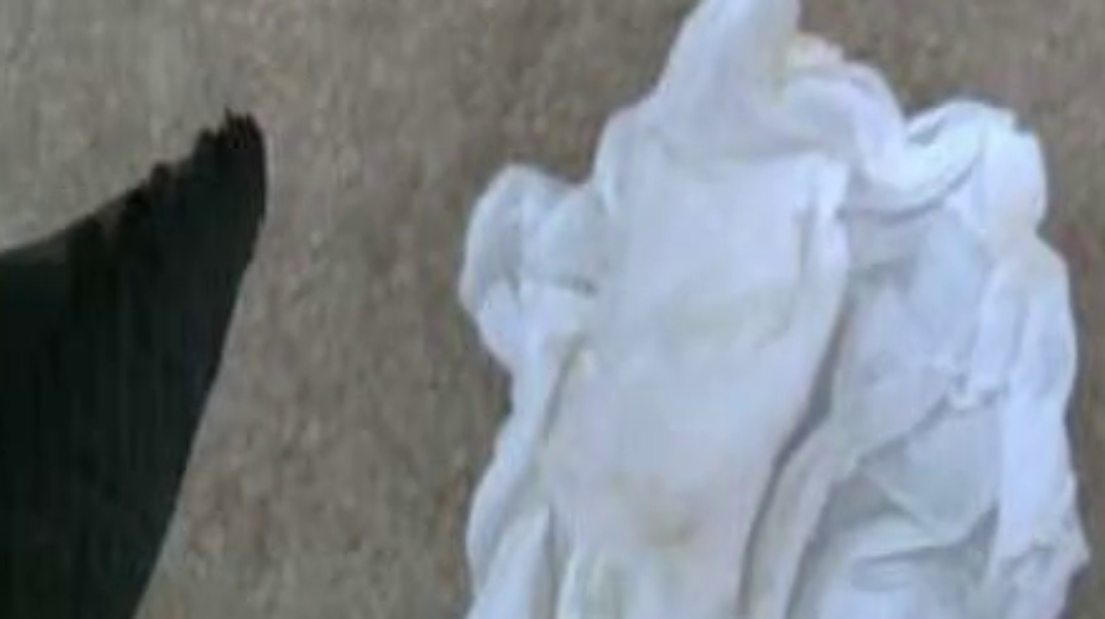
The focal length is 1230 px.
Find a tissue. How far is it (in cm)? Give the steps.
Pixel: (771, 396)
Edges: (494, 447), (1073, 453)
Size in pixels = √((1073 - 494)² + (453 - 447)²) = 579 px
Actual size ≈ 7.8 cm
Depth = focal length × actual size / size in pixels = 1230 × 7.8 / 579 = 16.6 cm
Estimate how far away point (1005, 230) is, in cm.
17.2
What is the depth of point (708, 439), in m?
0.166
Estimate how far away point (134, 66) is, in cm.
22.7
